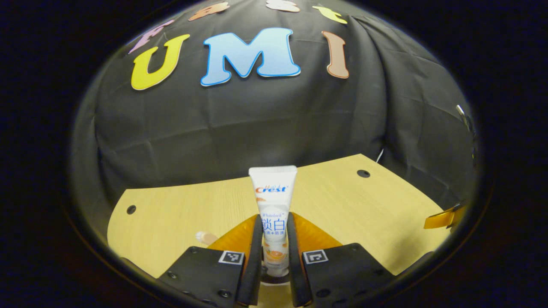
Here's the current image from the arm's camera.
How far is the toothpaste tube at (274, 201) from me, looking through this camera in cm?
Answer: Looks like 11.2 centimeters.
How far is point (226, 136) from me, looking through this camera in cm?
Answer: Looks like 53.9 centimeters.
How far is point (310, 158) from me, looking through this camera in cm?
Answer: Looks like 66.3 centimeters.
